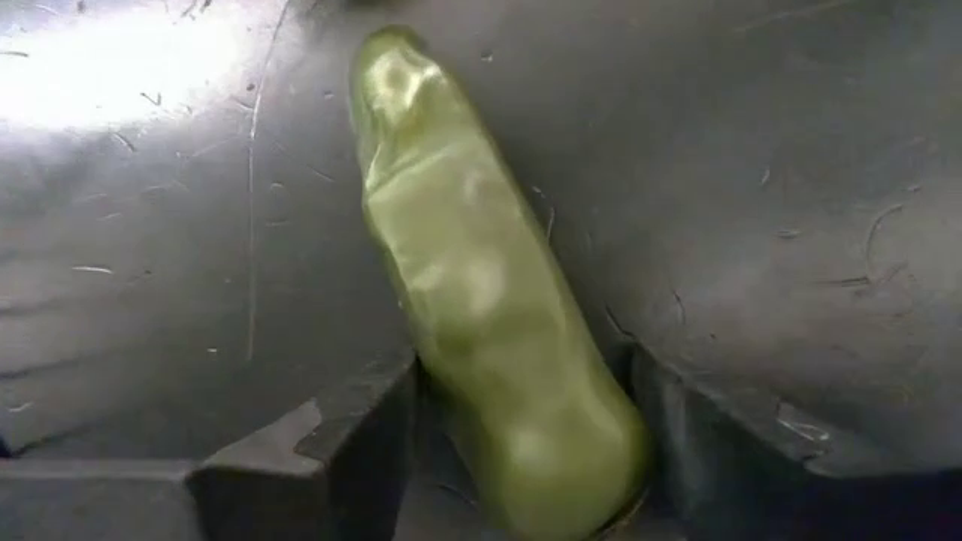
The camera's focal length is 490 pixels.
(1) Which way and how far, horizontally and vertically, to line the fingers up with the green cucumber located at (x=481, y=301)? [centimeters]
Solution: 1 cm left, 2 cm up
